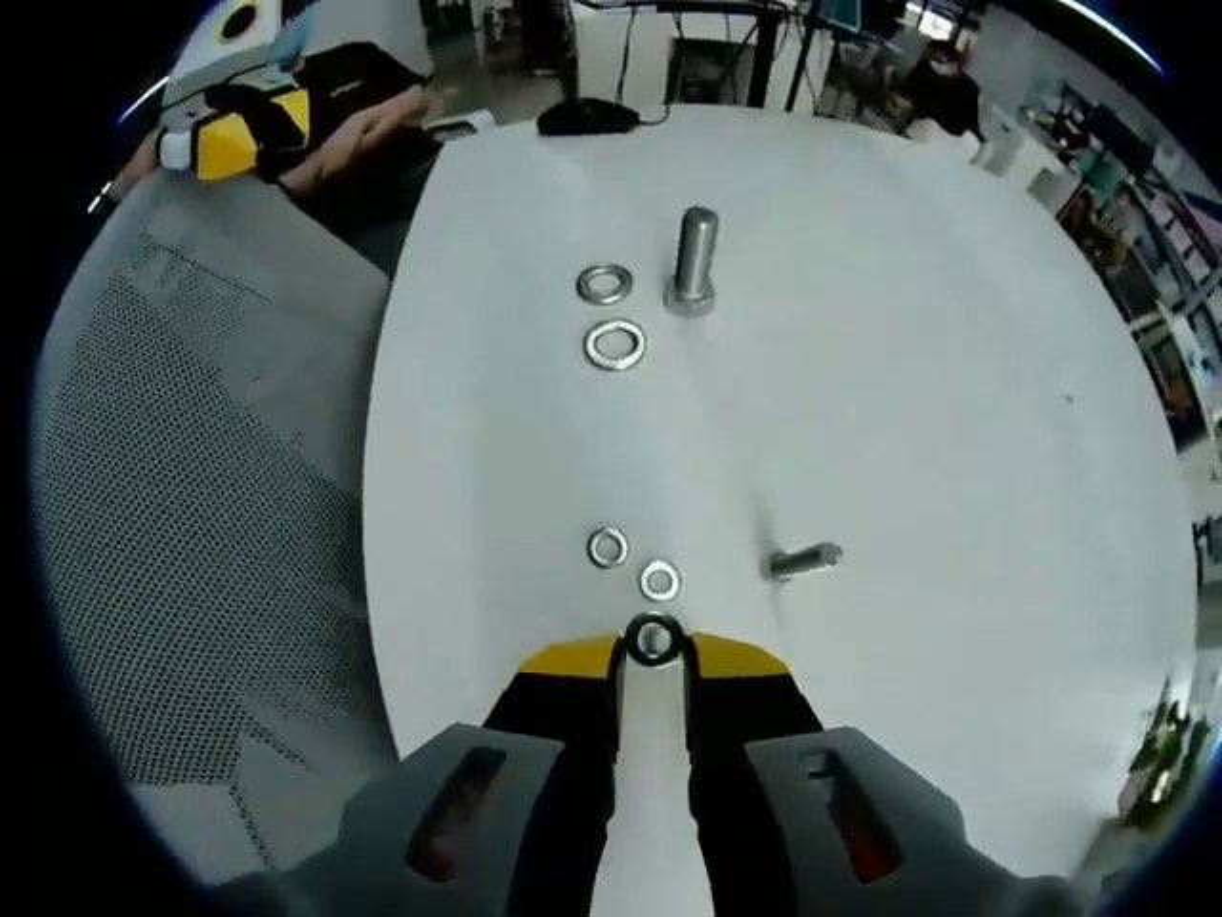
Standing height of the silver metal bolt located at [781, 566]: 2.5in
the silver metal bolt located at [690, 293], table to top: 2.7in
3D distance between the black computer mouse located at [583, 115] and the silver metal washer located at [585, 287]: 10.7in
